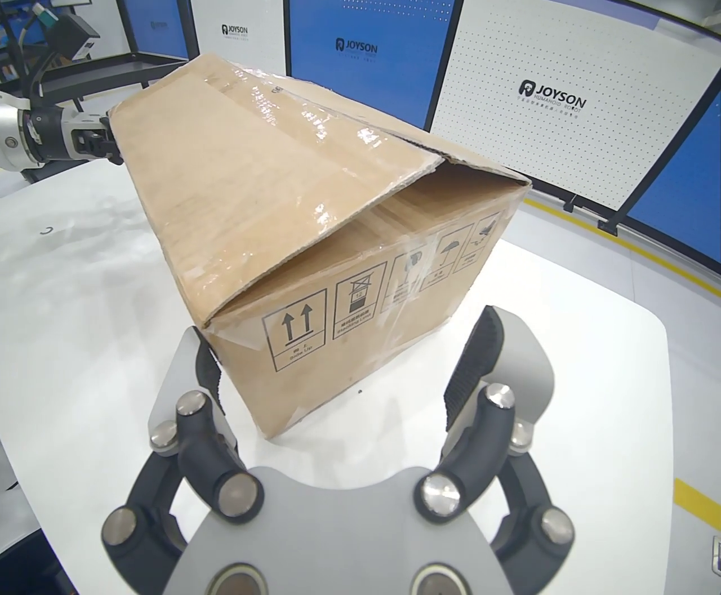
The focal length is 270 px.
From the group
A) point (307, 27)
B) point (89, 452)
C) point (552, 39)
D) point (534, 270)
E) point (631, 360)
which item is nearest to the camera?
point (89, 452)

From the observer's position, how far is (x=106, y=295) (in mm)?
315

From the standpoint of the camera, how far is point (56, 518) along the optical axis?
18.7 centimetres

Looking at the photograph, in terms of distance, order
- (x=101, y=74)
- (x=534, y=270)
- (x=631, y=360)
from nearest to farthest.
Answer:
(x=631, y=360) < (x=534, y=270) < (x=101, y=74)

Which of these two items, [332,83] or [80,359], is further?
[332,83]

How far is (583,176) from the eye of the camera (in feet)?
5.732

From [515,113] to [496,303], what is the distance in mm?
2165

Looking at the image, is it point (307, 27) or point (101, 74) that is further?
point (307, 27)

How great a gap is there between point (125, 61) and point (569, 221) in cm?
243.9

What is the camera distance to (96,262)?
1.142 feet

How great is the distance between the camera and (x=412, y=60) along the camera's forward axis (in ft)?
6.157

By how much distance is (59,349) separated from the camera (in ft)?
0.889

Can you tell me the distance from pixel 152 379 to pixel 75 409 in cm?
6.8

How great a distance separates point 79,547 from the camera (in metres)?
0.178

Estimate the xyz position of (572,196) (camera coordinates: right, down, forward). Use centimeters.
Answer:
(163.5, -78.7, 185.3)

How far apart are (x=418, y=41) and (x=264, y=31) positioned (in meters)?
1.457

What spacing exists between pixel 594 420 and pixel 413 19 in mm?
2561

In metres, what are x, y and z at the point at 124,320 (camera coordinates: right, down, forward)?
(-0.244, 0.017, 0.295)

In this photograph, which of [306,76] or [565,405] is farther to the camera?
[306,76]

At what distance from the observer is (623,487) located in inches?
8.62

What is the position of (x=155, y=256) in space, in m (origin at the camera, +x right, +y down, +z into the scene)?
(-0.254, -0.064, 0.357)

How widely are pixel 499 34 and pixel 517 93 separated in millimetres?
379

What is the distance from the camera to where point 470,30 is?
1.589 metres
